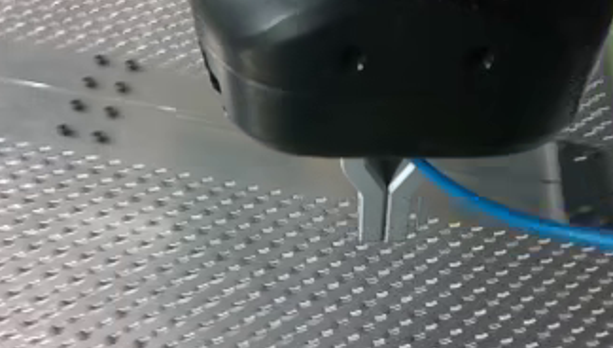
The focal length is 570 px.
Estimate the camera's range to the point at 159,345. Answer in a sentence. Measured from the camera, the point at 159,345 is 0.417 m away.
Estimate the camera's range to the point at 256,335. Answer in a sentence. Measured from the camera, the point at 256,335 is 0.426 m away.
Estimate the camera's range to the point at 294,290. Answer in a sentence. Measured from the camera, the point at 294,290 is 0.449 m away.
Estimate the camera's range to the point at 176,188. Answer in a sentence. Measured from the camera, the point at 176,188 is 0.497 m away.
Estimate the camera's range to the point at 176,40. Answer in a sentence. Measured from the camera, the point at 176,40 is 0.602 m away.
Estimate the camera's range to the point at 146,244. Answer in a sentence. Measured from the camera, the point at 146,244 is 0.465 m away.
